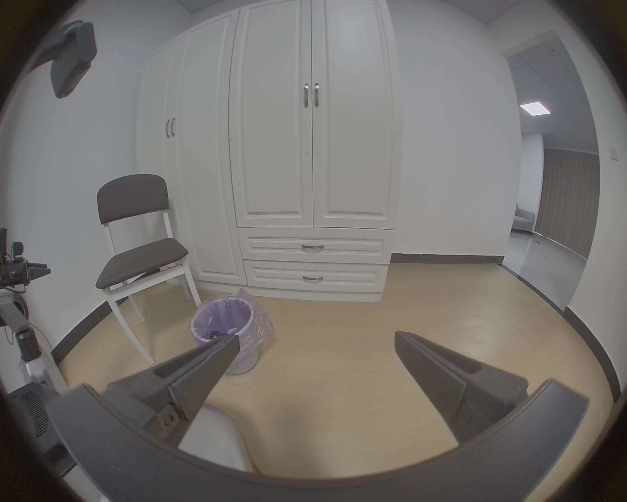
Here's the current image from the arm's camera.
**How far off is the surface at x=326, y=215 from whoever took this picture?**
30.6 in

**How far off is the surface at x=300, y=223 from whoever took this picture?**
31.6 in

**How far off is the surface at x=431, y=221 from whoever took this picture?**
49.0 in

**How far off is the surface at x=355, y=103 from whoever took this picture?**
22.3 in

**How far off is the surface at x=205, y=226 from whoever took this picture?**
33.5 in

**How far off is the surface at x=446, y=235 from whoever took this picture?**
50.1 in

